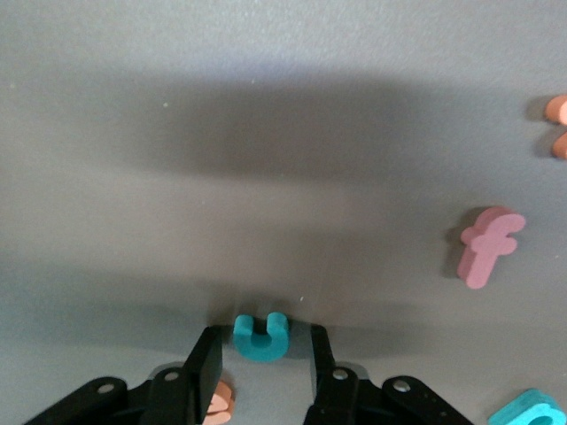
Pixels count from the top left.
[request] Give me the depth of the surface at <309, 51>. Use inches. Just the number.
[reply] 4.2
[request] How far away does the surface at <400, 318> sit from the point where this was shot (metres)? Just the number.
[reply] 0.149
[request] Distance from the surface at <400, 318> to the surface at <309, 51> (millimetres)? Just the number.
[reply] 113
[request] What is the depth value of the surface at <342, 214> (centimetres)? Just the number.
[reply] 12.9
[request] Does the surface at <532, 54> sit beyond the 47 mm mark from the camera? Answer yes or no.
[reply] yes
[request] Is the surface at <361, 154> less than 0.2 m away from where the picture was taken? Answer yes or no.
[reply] yes
